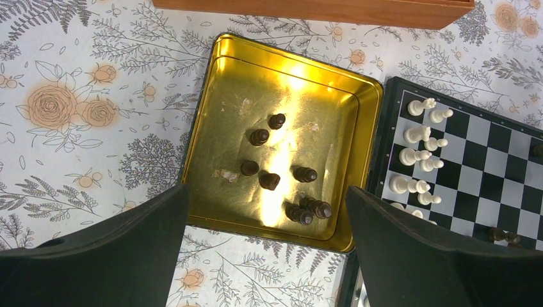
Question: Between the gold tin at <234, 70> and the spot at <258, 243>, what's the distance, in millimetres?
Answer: About 183 millimetres

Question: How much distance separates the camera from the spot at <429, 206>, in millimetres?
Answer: About 312 millimetres

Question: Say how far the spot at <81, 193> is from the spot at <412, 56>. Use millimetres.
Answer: About 396 millimetres

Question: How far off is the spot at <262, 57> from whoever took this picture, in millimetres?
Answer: About 272 millimetres

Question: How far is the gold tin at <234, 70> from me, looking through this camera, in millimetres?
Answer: About 288 millimetres

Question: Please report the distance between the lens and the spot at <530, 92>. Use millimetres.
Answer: About 374 millimetres

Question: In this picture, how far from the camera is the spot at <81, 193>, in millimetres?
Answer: About 256 millimetres

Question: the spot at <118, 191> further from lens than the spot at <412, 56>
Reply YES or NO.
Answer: NO

